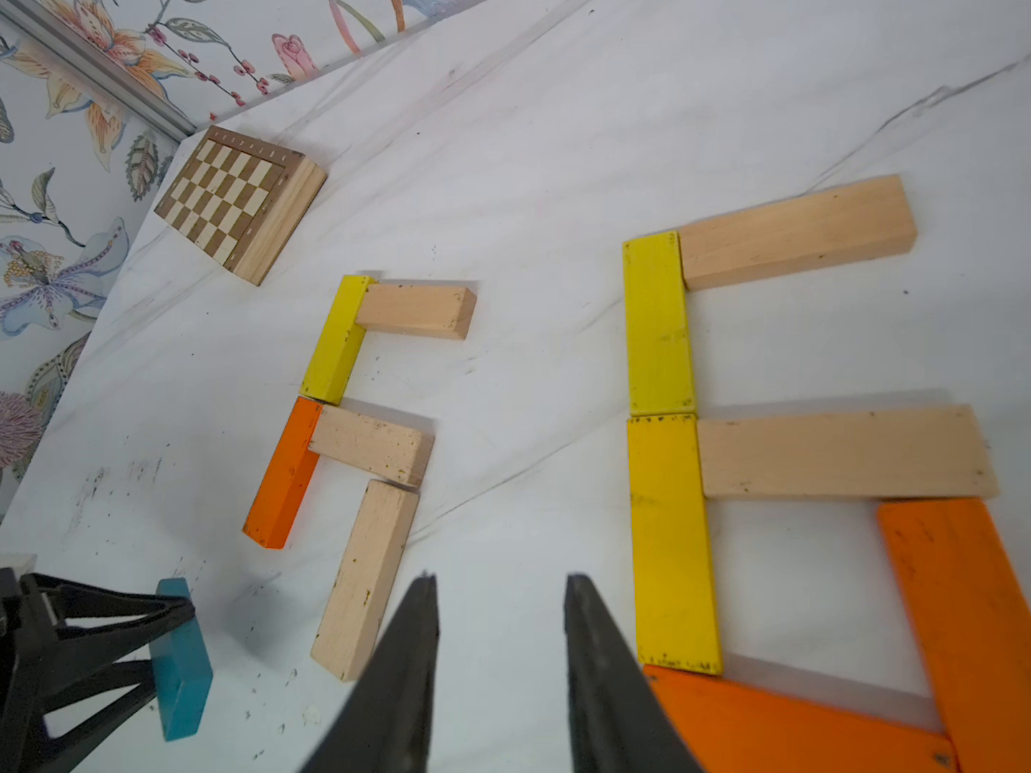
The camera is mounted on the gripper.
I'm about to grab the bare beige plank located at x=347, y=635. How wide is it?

3.1 centimetres.

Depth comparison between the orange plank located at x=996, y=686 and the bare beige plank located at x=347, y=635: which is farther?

The bare beige plank.

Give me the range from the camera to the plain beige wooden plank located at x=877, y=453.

17.5 centimetres.

